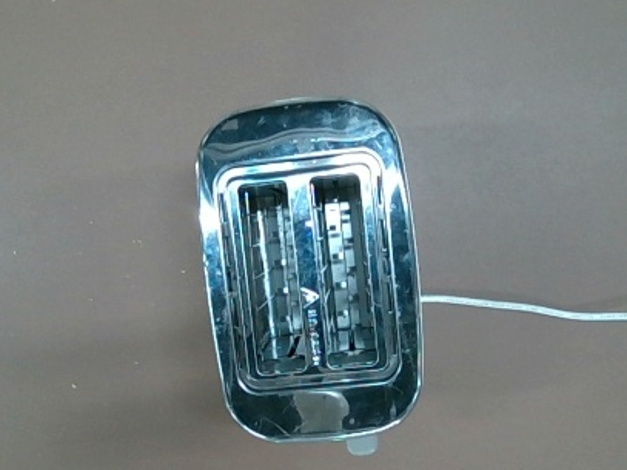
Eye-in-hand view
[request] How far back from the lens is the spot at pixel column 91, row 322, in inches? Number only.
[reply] 24.5
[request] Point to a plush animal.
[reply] plush animal not visible
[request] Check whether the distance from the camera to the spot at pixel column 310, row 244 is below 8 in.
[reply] no
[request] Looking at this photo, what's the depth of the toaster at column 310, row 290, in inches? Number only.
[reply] 16.8
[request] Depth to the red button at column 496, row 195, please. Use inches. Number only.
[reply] not in the image
